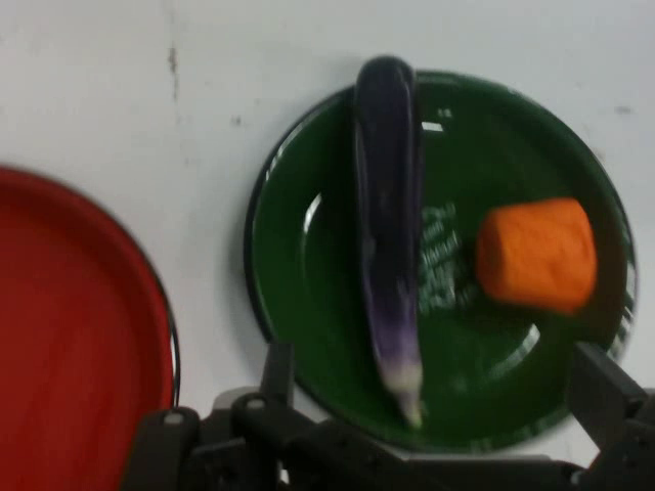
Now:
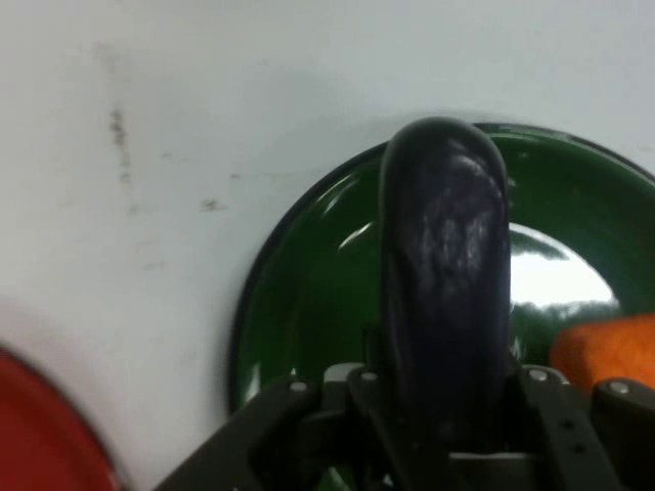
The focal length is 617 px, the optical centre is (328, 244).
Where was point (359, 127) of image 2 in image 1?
[353, 77]
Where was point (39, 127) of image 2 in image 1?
[111, 53]
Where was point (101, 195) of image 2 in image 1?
[155, 107]
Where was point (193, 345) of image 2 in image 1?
[216, 219]
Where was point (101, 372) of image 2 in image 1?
[145, 232]
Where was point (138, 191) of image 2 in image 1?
[183, 106]
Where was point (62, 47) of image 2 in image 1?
out of view
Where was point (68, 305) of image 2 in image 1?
[123, 182]
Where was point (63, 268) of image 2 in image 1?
[122, 155]
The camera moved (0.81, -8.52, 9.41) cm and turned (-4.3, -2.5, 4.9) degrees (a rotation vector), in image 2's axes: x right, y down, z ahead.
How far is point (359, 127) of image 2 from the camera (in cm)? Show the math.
In image 1: (353, 77)
Lens distortion: small
Corrected for the turn = (353, 77) rotated by (4.3, 2.5, -4.9) degrees = (364, 23)
Disparity in y = 23 - 127 = -104 px
Pixels from centre = 23 - 244 = -221 px
Depth = (focal length · move down - pixels from centre · move ahead) / disparity = (617 · (-8.52) - (-221) · 9.41) / (-104) = (-5256.84 - (-2079.61)) / (-104) = -3177.23 / (-104) = 30.6 cm
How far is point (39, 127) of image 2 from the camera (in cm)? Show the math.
In image 1: (111, 53)
Lens distortion: small
Corrected for the turn = (111, 53) rotated by (4.3, 2.5, -4.9) degrees = (118, 23)
Disparity in y = 23 - 127 = -104 px
Pixels from centre = 23 - 244 = -221 px
Depth = (focal length · move down - pixels from centre · move ahead) / disparity = (617 · (-8.52) - (-221) · 9.41) / (-104) = (-5256.84 - (-2079.61)) / (-104) = -3177.23 / (-104) = 30.6 cm
